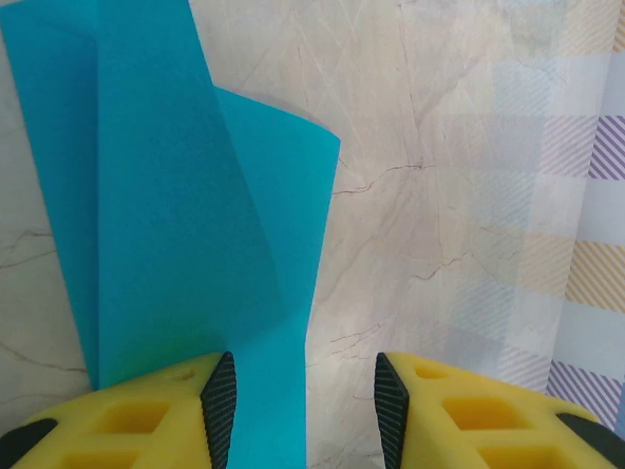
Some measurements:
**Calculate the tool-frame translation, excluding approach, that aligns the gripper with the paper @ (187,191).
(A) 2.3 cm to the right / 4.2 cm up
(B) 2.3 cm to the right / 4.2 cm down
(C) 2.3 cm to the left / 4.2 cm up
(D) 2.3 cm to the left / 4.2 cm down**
C

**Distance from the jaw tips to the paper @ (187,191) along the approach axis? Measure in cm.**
0.6 cm

